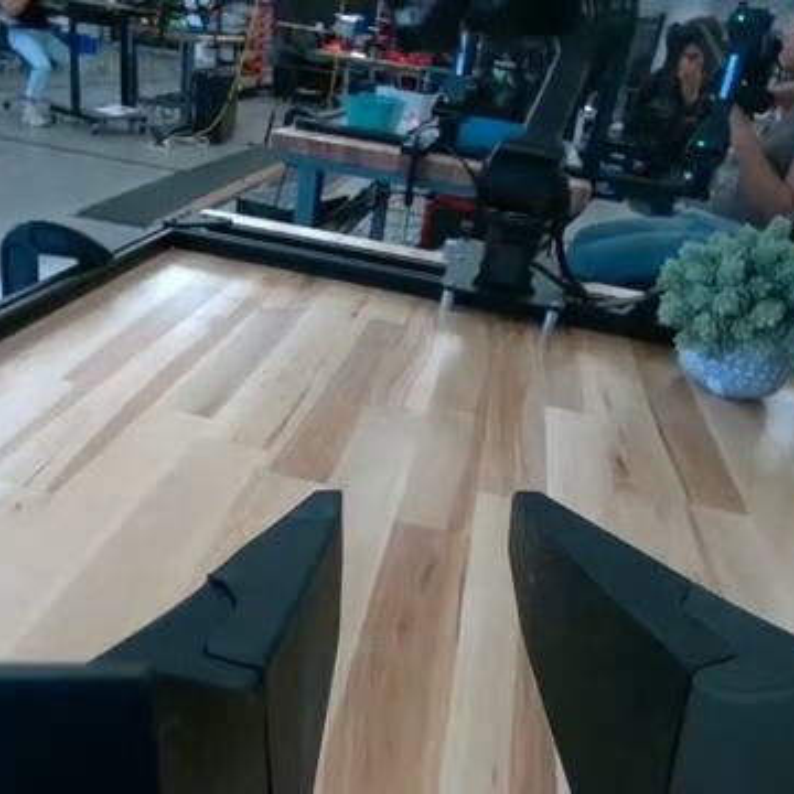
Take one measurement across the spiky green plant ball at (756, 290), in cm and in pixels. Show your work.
True span ≈ 10.2 cm
Endpoints: (745, 347), (768, 228)
Span in the image = √((768 − 745)² + (347 − 228)²) = 121 px
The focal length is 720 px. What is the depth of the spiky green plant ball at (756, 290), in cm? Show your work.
Distance = focal length × true span ÷ span in the image = 720 × 10.2 ÷ 121 = 60.7 cm
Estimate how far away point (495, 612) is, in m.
0.35
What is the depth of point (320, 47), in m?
4.49
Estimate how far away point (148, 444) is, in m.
0.43
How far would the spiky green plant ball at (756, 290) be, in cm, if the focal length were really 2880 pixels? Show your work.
Distance = focal length × true span ÷ span in the image = 2880 × 10.2 ÷ 121 = 242.8 cm
